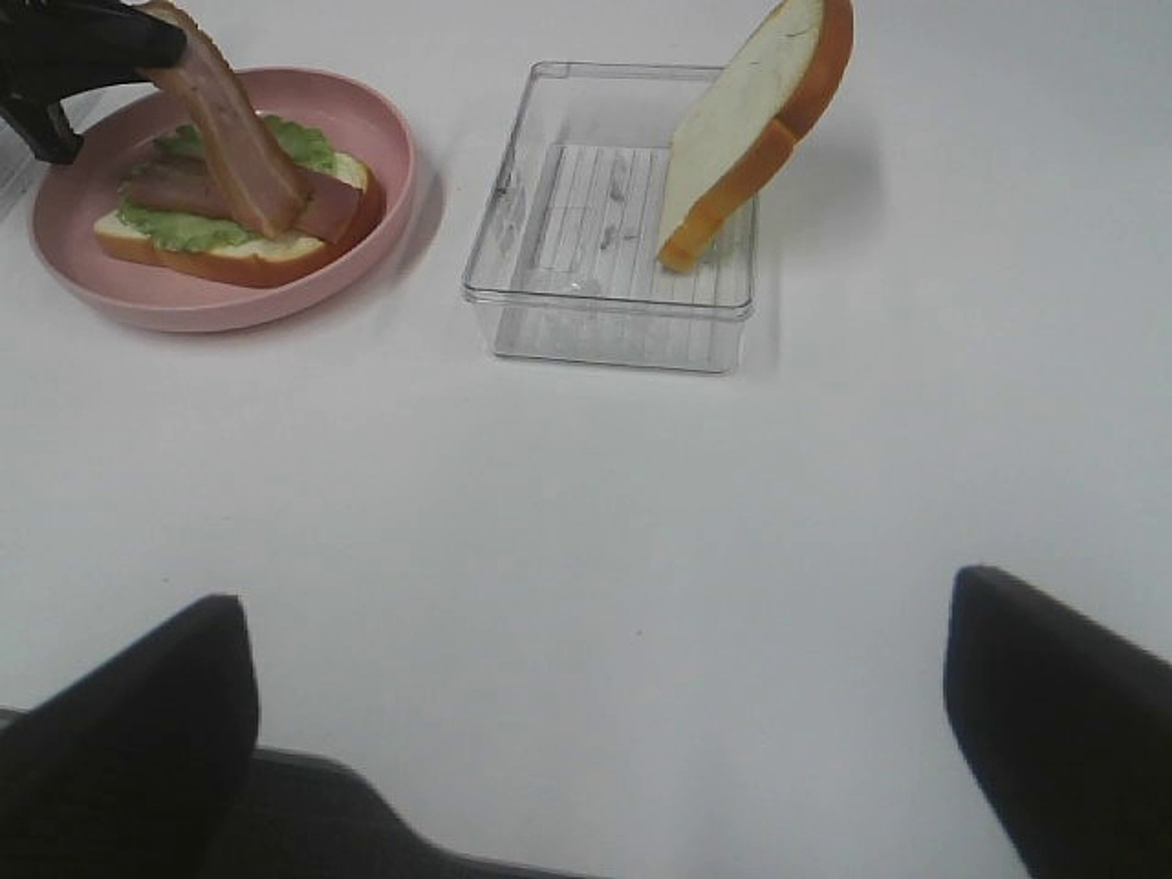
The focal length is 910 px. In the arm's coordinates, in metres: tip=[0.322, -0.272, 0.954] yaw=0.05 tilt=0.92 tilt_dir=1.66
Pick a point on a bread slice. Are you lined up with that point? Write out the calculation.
Bread slice: at (766, 99)
Going straight down, the gripper lands at: (608, 848)
Error right in the image ≈ 0.079 m
Error up in the image ≈ 0.301 m
Image right, in the arm's axes = (cos(yaw), sin(yaw)) = (cos(0.05), sin(0.05)) = (0.999, 0.050)
Image up, in the arm's axes = (-sin(yaw), cos(yaw)) = (-0.050, 0.999)
Move = error right × image right + error up × image up = 0.079 × (0.999, 0.050) + 0.301 × (-0.050, 0.999) = (0.064, 0.305) m
New position = tip + move = (0.322, -0.272) + (0.064, 0.305) = (0.386, 0.033) m
Length of the move = √(0.064² + 0.305²) = 0.312 m
Lined up (within 0.02 m)? 0.312 ≥ 0.02, so no
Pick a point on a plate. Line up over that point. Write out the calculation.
Plate: at (136, 293)
Going straight down, the gripper lands at: (608, 848)
Error right in the image ≈ -0.240 m
Error up in the image ≈ 0.268 m
Image right, in the arm's axes = (cos(yaw), sin(yaw)) = (cos(0.05), sin(0.05)) = (0.999, 0.050)
Image up, in the arm's axes = (-sin(yaw), cos(yaw)) = (-0.050, 0.999)
Move = error right × image right + error up × image up = -0.240 × (0.999, 0.050) + 0.268 × (-0.050, 0.999) = (-0.253, 0.256) m
New position = tip + move = (0.322, -0.272) + (-0.253, 0.256) = (0.069, -0.016) m
Length of the move = √((-0.253)² + 0.256²) = 0.360 m
Lined up before the move (within 0.02 m)? 0.360 ≥ 0.02, so no
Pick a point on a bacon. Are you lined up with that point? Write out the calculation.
Bacon: at (259, 178)
Going straight down, the gripper lands at: (608, 848)
Error right in the image ≈ -0.170 m
Error up in the image ≈ 0.309 m
Image right, in the arm's axes = (cos(yaw), sin(yaw)) = (cos(0.05), sin(0.05)) = (0.999, 0.050)
Image up, in the arm's axes = (-sin(yaw), cos(yaw)) = (-0.050, 0.999)
Move = error right × image right + error up × image up = -0.170 × (0.999, 0.050) + 0.309 × (-0.050, 0.999) = (-0.185, 0.300) m
New position = tip + move = (0.322, -0.272) + (-0.185, 0.300) = (0.137, 0.028) m
Length of the move = √((-0.185)² + 0.300²) = 0.352 m
Lined up (within 0.02 m)? 0.352 ≥ 0.02, so no
